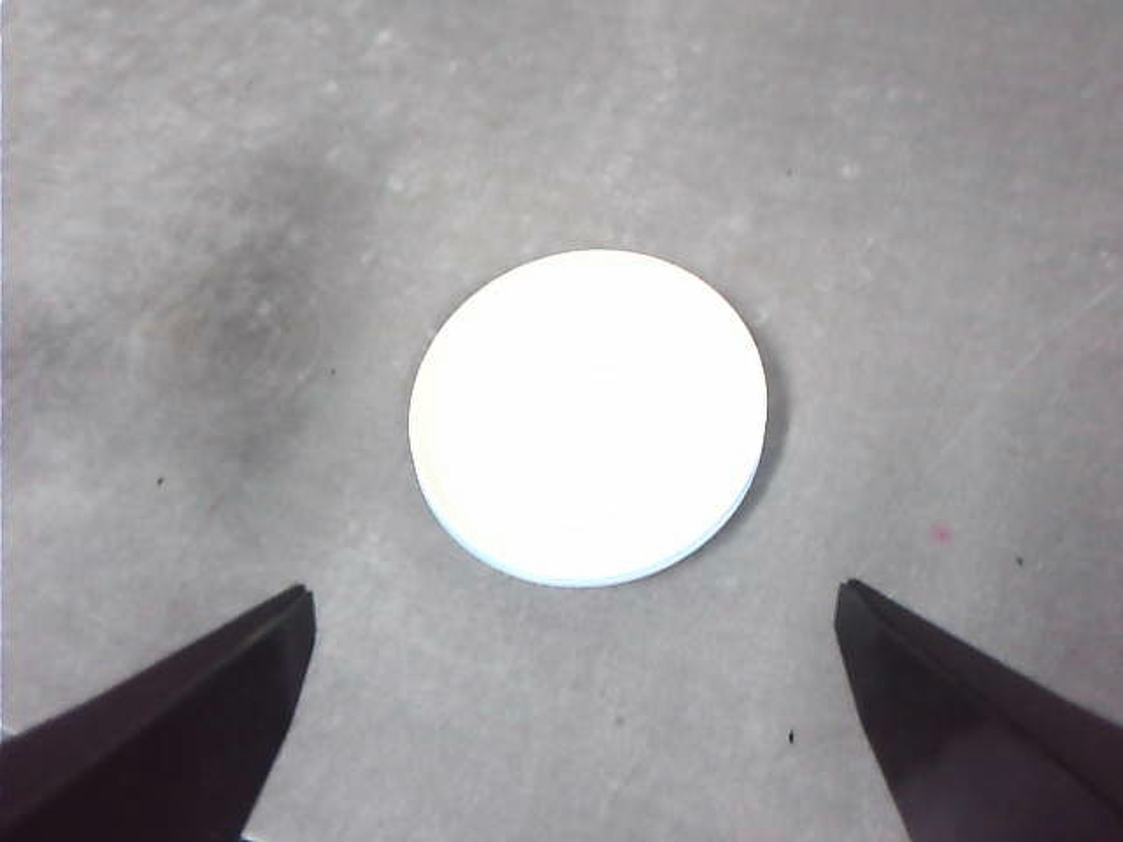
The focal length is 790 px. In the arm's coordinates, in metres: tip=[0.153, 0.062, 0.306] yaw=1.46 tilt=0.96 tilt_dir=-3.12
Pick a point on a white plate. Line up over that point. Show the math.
White plate: pixel (590, 402)
Where the gripper would land: (684, 828)
Offset right in the picture ≈ -0.040 m
Offset up in the picture ≈ 0.226 m
Picture right, in the arm's axes = (cos(yaw), sin(yaw)) = (cos(1.46), sin(1.46)) = (0.111, 0.994)
Picture up, in the arm's axes = (-sin(yaw), cos(yaw)) = (-0.994, 0.111)
Move = offset right × picture right + offset up × picture up = -0.040 × (0.111, 0.994) + 0.226 × (-0.994, 0.111) = (-0.229, -0.015) m
Target = tip + move = (0.153, 0.062) + (-0.229, -0.015) = (-0.076, 0.047) m
Distance to move = √((-0.229)² + (-0.015)²) = 0.229 m
Already lined up (within 0.02 m)? 0.229 ≥ 0.02, so no
